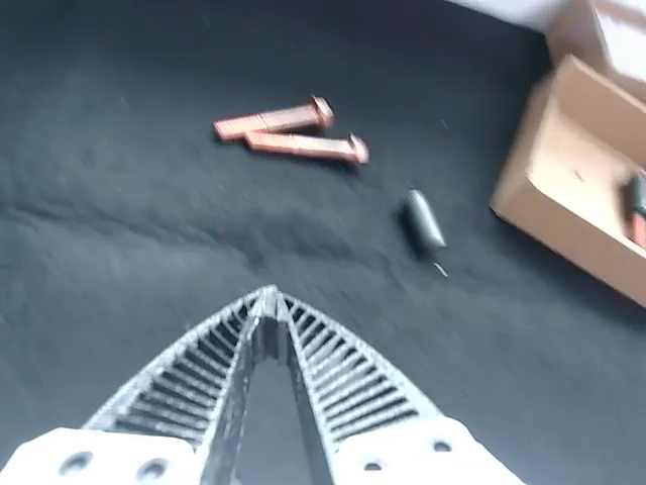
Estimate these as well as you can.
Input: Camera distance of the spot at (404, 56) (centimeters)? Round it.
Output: It's roughly 36cm from the lens.
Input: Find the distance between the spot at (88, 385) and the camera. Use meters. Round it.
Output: Maybe 0.20m.
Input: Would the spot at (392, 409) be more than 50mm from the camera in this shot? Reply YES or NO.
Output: YES
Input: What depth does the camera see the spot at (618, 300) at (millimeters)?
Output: The depth is 322mm.
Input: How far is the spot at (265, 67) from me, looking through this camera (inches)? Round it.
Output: It's 12in away.
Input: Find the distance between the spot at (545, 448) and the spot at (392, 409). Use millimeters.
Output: They're about 219mm apart.
